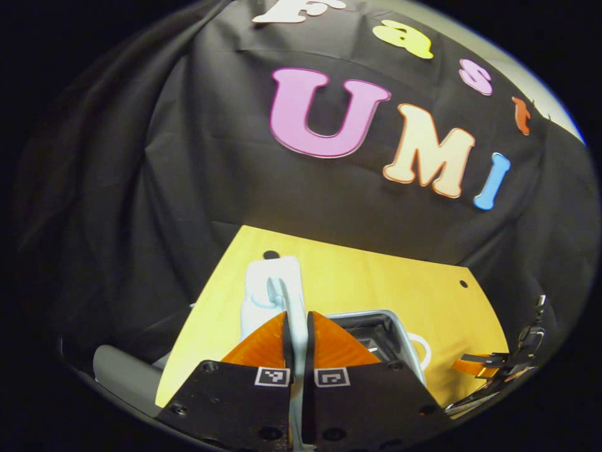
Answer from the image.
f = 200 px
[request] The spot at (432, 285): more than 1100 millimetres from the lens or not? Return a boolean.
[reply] False
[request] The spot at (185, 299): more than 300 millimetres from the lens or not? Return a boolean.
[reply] True
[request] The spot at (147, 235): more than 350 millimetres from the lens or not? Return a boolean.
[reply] True
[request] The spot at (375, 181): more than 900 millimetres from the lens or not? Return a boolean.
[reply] False
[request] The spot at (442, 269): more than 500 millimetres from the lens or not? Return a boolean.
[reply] True
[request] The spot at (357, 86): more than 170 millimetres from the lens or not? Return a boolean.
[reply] True
